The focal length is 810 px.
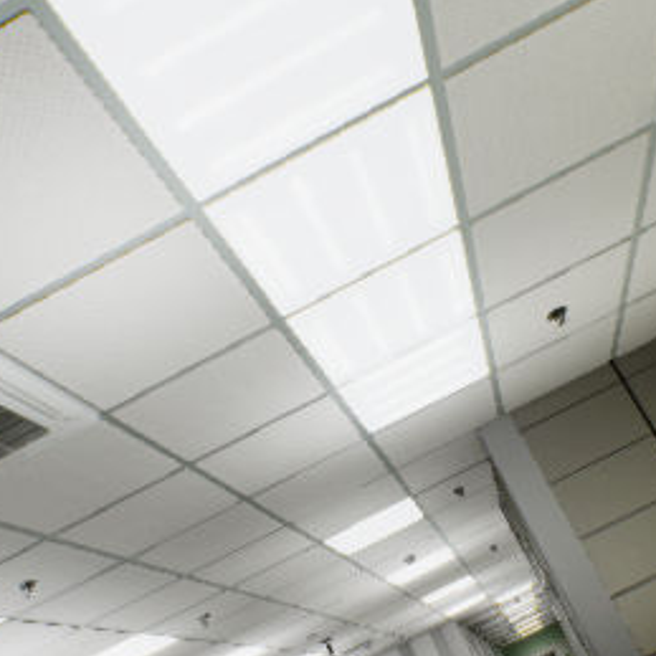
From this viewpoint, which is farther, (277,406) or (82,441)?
(277,406)

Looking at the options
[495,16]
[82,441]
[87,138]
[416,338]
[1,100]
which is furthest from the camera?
[416,338]

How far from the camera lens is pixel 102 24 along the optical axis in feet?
7.94

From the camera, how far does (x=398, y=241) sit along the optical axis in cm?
388

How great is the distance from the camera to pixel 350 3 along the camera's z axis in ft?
8.85

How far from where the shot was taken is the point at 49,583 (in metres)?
5.65

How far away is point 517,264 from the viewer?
454 centimetres

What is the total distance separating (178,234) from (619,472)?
14.3 feet

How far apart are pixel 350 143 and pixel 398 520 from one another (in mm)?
5580

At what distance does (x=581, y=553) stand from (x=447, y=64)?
4.21 metres

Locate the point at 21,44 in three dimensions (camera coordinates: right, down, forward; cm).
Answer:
(-81, -73, 237)

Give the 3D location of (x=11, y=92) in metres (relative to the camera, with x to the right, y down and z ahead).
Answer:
(-0.88, -0.63, 2.47)

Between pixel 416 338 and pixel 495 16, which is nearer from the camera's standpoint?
pixel 495 16

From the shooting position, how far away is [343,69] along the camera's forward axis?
9.52 feet

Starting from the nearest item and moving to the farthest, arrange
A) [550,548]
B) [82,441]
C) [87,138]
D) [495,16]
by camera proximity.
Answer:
[87,138] → [495,16] → [82,441] → [550,548]

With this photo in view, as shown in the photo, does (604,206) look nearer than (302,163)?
No

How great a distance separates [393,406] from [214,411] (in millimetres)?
1465

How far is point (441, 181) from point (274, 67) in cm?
110

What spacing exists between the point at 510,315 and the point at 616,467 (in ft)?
6.58

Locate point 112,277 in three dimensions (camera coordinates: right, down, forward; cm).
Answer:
(-83, -17, 328)

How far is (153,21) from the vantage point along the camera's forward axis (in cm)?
248

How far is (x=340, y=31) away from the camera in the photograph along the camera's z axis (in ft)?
9.09

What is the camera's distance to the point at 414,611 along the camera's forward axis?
1374 cm
